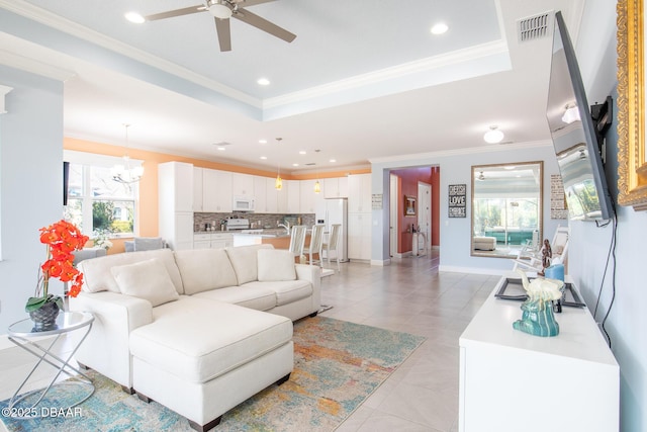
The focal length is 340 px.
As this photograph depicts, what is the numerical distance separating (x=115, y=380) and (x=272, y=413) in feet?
3.68

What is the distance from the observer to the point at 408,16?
2.71m

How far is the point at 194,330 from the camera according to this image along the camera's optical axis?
2068 millimetres

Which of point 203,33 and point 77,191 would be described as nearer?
point 203,33

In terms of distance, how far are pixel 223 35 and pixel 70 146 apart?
4.68 metres

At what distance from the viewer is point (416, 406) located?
2.09m

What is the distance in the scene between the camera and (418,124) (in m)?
4.95

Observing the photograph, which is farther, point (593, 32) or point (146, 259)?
point (146, 259)

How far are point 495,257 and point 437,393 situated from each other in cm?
508

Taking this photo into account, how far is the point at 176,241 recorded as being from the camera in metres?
6.63

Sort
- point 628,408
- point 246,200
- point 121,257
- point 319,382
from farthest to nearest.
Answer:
point 246,200
point 121,257
point 319,382
point 628,408

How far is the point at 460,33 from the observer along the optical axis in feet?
9.80

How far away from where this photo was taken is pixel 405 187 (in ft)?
32.1

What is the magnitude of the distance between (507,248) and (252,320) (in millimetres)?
5878

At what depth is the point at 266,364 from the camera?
2.17 meters

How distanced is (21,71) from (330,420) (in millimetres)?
3760

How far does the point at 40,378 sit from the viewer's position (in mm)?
2406

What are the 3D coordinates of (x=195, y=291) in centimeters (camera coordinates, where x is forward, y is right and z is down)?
(318, -121, 72)

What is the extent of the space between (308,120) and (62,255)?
3364 mm

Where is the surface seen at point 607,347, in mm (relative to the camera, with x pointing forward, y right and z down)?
(1145, 968, 449)

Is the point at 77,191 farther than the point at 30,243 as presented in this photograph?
Yes

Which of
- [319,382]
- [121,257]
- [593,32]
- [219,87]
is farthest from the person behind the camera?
[219,87]

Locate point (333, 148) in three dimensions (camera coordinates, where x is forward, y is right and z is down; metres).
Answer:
(6.62, 0.19, -1.34)
